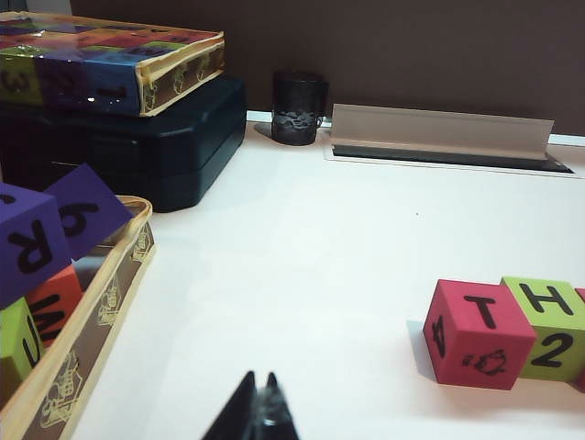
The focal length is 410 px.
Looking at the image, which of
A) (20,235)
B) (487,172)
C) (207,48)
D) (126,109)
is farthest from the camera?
(487,172)

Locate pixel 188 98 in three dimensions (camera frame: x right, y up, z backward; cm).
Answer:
(-12.7, 14.8, -51.2)

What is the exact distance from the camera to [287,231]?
1.431 ft

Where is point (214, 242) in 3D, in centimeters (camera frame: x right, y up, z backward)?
(-7.7, -2.2, -41.0)

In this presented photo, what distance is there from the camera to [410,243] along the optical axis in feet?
1.42

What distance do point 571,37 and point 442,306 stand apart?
0.59 m

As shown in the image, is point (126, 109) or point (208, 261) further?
point (126, 109)

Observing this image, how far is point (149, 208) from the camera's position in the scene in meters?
0.36

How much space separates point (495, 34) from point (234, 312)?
59.8cm

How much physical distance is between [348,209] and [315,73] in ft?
0.95

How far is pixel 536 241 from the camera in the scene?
1.488ft

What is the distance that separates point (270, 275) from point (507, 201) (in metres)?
0.35

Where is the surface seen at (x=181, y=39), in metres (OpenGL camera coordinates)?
(-0.147, 0.239, -0.557)

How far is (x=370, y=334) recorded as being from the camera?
0.32 metres

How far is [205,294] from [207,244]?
0.07 metres

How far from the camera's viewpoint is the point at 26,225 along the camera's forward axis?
24.7cm

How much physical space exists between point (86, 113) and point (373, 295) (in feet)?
1.09

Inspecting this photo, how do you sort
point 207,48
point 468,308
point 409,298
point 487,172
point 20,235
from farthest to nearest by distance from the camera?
1. point 487,172
2. point 207,48
3. point 409,298
4. point 468,308
5. point 20,235

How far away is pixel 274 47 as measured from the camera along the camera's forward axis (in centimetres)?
66.9

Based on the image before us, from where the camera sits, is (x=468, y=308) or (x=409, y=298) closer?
(x=468, y=308)

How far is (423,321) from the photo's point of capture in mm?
333

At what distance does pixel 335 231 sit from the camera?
17.50 inches

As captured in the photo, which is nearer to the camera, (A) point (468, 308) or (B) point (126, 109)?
(A) point (468, 308)
